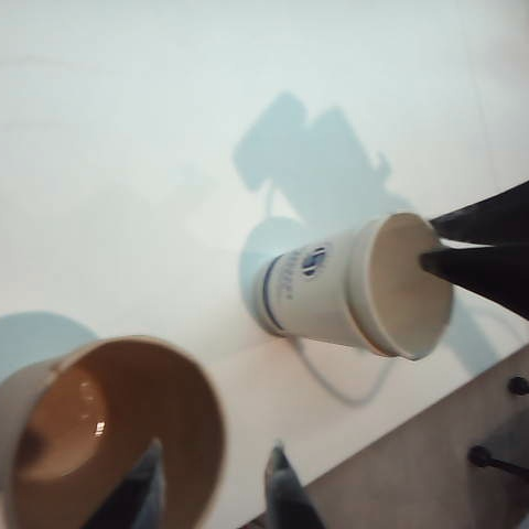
Tell me whether the white cup at (x=355, y=289) is left or right of the end effector. Tell me briefly. -> right
Moving forward 6.7 cm along where it's aimed, does the hand stay short of the white cup at (x=355, y=289)? Return a boolean. -> true
